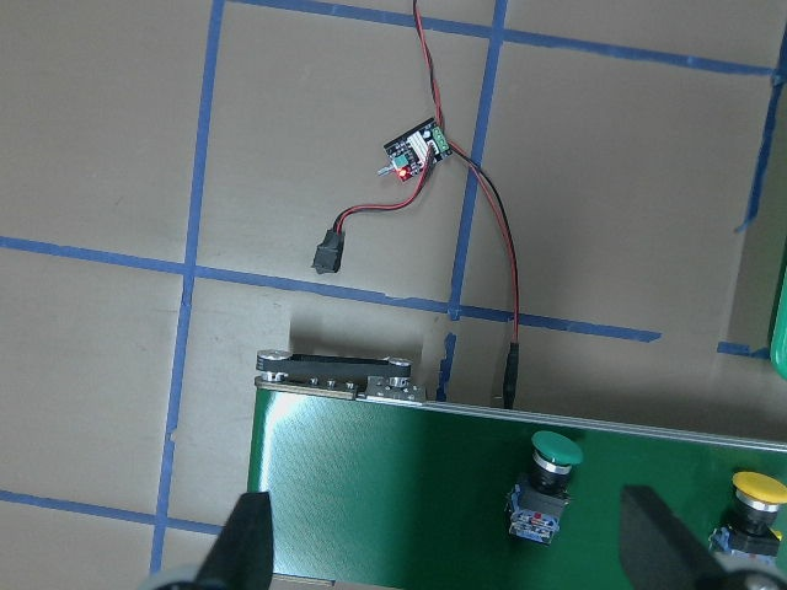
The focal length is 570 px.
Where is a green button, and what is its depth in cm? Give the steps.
Pixel: (558, 449)
Endpoints: (532, 436), (580, 460)
Size in pixels = sqrt((580 - 532)^2 + (460 - 436)^2) = 54 px
Actual size ≈ 3.9 cm
Depth = focal length * actual size / size in pixels = 570 * 3.9 / 54 = 41.2 cm
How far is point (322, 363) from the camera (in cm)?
45.3
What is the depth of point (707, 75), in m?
0.485
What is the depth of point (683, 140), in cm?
49.1
